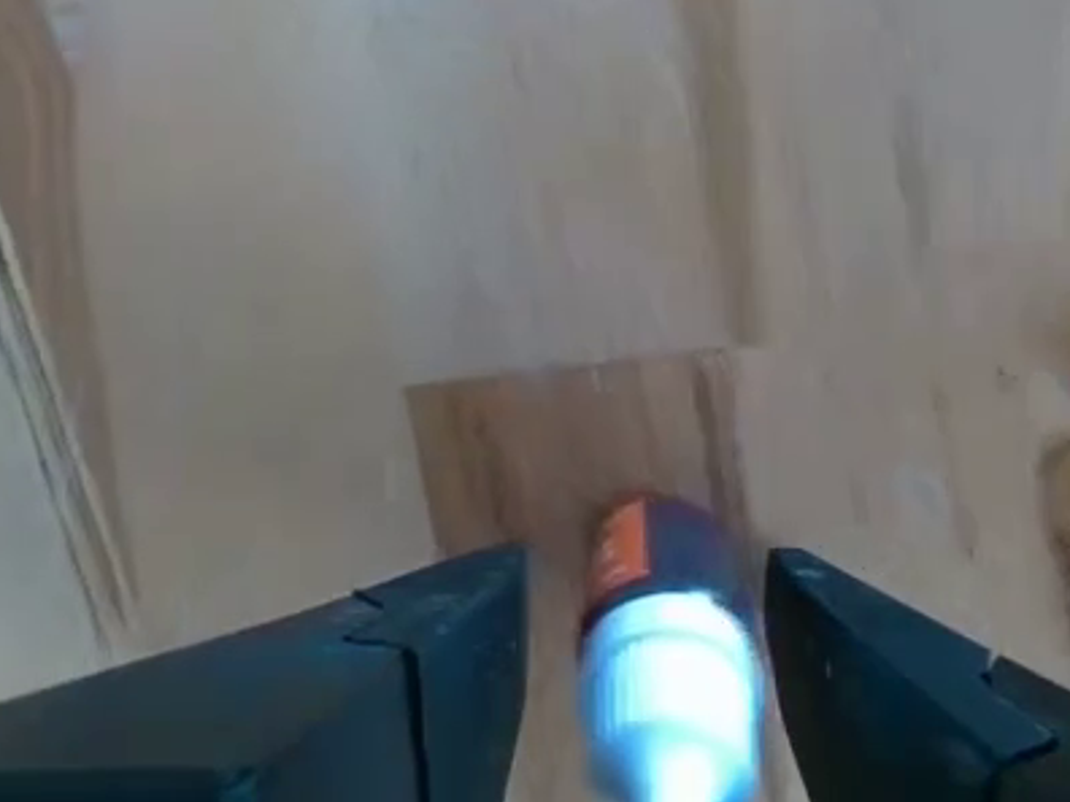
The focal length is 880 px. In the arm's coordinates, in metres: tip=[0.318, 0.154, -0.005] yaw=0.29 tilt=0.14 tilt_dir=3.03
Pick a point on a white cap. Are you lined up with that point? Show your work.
White cap: pixel (671, 684)
Where the gripper would land: (660, 581)
Gap right in the image ~ 0.001 m
Gap up in the image ~ 0.005 m, after correcting for the viewing angle (in raw pixels, the point is below the landing spot)
Image right, in the arm's axes = (cos(yaw), sin(yaw)) = (cos(0.29), sin(0.29)) = (0.958, 0.286)
Image up, in the arm's axes = (-sin(yaw), cos(yaw)) = (-0.286, 0.958)
Move = gap right * image right + gap up * image up = 0.001 * (0.958, 0.286) + 0.005 * (-0.286, 0.958) = (0.000, 0.005) m
New position = tip + move = (0.318, 0.154) + (0.000, 0.005) = (0.318, 0.159) m
Length of the move = sqrt(0.000**2 + 0.005**2) = 0.005 m
Lined up (within 0.02 m)? 0.005 < 0.02, so yes
